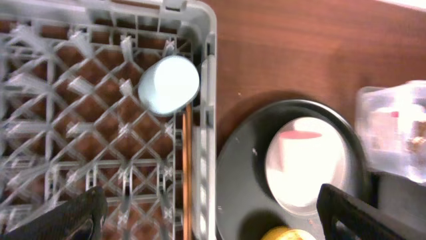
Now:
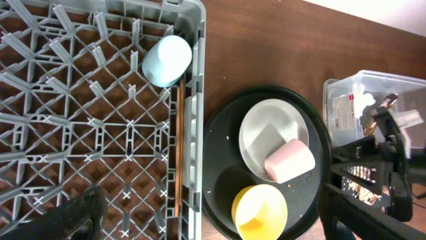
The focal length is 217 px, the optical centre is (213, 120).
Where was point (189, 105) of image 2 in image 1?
[197, 138]
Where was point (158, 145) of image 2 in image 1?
[162, 184]
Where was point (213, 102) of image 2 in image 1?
[227, 124]
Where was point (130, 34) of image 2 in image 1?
[122, 51]
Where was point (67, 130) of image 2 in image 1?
[51, 174]
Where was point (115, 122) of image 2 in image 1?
[109, 160]
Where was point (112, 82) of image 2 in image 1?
[103, 111]
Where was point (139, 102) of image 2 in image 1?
[137, 133]
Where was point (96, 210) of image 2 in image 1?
on the gripper
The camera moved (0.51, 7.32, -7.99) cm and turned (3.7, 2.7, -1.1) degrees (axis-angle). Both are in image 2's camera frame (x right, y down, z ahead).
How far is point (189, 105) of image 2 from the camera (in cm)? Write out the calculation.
Same point in image 1: (197, 138)
Lens distortion: small
Without the rotation = (197, 138) rotated by (-3.7, -2.7, 1.1) degrees = (186, 152)
Shift in y = 152 - 105 = 47 px
Pixels from centre = 152 - 120 = 32 px
Depth = (focal length * move down - pixels from centre * move ahead) / shift = (217 * 7.32 - 32 * (-7.99)) / 47 = (1588.44 - (-255.68)) / 47 = 1844.12 / 47 = 39.2 cm
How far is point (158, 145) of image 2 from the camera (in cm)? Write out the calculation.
Same point in image 1: (162, 184)
Lens distortion: small
Without the rotation = (162, 184) rotated by (-3.7, -2.7, 1.1) degrees = (148, 199)
Shift in y = 199 - 145 = 54 px
Pixels from centre = 199 - 120 = 79 px
Depth = (focal length * move down - pixels from centre * move ahead) / shift = (217 * 7.32 - 79 * (-7.99)) / 54 = (1588.44 - (-631.21)) / 54 = 2219.65 / 54 = 41.1 cm
